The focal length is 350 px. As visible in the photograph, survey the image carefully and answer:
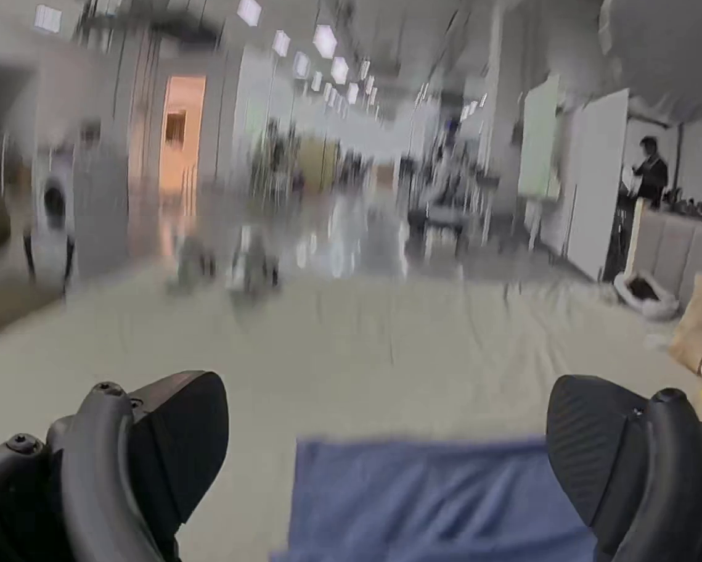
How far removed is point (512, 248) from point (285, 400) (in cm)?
423.3

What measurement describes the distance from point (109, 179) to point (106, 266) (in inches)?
25.68

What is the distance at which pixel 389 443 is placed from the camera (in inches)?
20.50

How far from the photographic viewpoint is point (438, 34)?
582.2 cm

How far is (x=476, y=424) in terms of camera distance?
56.2 cm

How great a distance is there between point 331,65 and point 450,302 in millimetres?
6814

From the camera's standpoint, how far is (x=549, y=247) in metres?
3.767

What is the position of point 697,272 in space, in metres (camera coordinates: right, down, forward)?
(1.144, 0.036, 0.786)

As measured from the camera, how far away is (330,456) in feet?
1.603

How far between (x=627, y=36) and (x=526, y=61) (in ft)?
17.499

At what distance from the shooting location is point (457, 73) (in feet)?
19.869

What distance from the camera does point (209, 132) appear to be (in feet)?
20.721

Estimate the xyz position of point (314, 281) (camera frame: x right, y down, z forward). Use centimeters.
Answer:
(-12.5, 0.2, 120.6)

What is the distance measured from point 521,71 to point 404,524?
666.2cm

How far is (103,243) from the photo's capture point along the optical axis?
223.8 cm

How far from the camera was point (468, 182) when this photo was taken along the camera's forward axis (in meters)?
4.171

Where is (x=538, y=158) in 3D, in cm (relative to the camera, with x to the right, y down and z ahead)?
(235.0, -148.6, 377.3)

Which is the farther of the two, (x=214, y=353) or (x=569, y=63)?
(x=569, y=63)

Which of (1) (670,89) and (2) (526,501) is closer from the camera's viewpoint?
(2) (526,501)

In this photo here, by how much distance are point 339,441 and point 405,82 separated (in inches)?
283.20

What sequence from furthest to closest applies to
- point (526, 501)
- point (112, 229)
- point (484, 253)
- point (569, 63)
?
point (569, 63) → point (484, 253) → point (112, 229) → point (526, 501)

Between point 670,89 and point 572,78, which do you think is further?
point 572,78

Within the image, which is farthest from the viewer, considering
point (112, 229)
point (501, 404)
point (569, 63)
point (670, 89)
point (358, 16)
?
point (358, 16)
